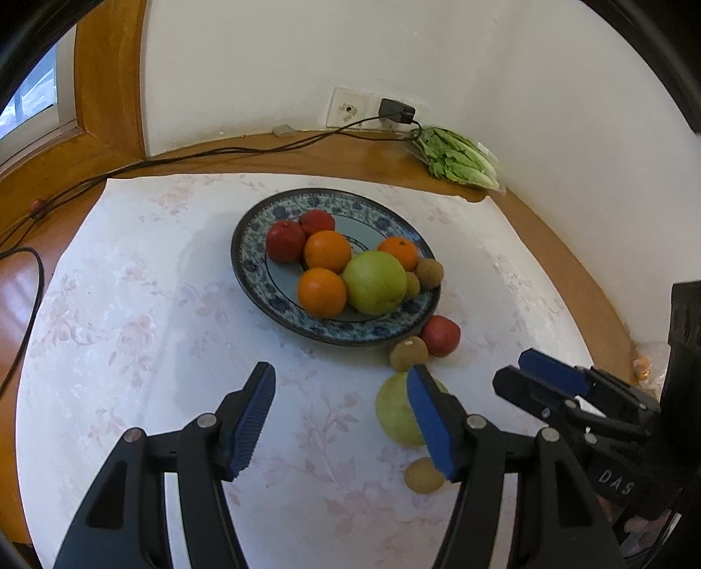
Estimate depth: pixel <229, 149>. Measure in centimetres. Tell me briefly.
32.3 centimeters, roughly.
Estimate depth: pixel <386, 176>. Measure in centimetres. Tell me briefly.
37.7 centimeters, roughly.
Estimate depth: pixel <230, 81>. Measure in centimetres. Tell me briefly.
27.9 centimeters, roughly.
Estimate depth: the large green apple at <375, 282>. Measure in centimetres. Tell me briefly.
17.0 centimeters, roughly.
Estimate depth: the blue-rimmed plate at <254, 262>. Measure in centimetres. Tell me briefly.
19.7 centimeters, roughly.
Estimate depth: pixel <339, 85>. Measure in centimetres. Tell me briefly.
38.3 centimeters, roughly.
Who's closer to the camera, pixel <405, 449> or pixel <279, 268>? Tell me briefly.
That would be pixel <405, 449>.
